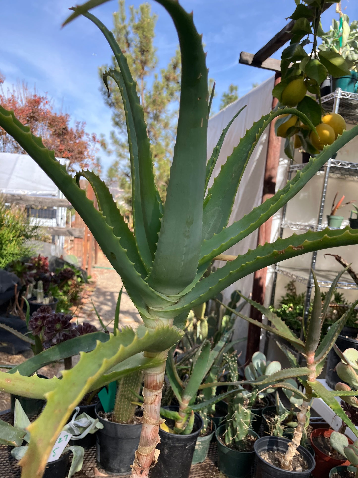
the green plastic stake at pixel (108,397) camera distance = 100.9 centimeters.
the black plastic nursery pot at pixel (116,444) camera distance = 96.0 centimeters.
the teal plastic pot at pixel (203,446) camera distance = 103.8 centimeters.
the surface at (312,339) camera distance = 75.3 centimeters.
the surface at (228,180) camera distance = 54.4 centimeters.
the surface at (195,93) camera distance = 40.9 centimeters.
